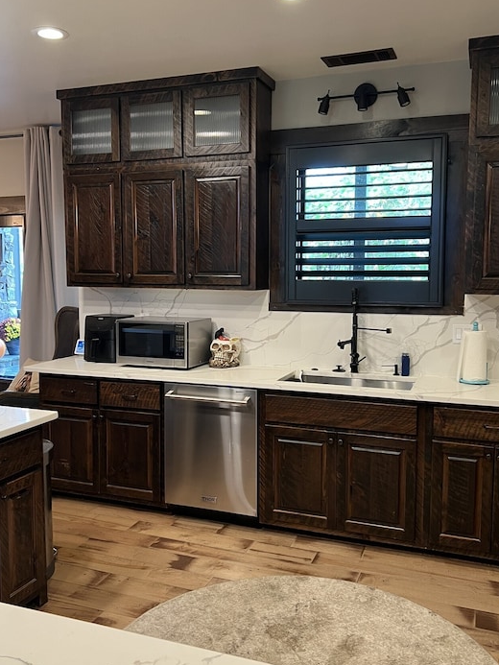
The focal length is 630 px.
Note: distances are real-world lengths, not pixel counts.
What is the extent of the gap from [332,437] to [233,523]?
0.88 meters

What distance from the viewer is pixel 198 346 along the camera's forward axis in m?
4.17

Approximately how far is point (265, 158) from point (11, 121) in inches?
97.5

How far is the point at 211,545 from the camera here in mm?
3592

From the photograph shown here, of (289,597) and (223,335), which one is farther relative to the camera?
(223,335)

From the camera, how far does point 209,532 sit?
377 centimetres

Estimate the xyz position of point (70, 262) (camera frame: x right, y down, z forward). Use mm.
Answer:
(-1261, -494, 4453)

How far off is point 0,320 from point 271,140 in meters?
3.32

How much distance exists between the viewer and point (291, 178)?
406cm

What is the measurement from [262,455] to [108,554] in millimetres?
1008

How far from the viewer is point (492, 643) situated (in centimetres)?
265

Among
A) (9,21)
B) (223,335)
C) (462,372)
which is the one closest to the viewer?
(9,21)

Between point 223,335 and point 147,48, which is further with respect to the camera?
point 223,335

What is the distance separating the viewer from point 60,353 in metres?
5.09

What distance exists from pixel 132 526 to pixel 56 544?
18.4 inches

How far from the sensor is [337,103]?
12.9 feet

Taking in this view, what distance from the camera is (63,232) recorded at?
17.5 ft

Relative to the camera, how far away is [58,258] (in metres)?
5.38

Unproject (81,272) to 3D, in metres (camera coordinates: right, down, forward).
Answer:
(-1.18, -0.42, 4.43)

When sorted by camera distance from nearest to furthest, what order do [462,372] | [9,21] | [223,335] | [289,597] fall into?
[289,597]
[9,21]
[462,372]
[223,335]

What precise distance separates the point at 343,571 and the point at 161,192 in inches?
99.7

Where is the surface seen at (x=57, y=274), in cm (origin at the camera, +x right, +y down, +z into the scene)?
(-165, -49, 541)
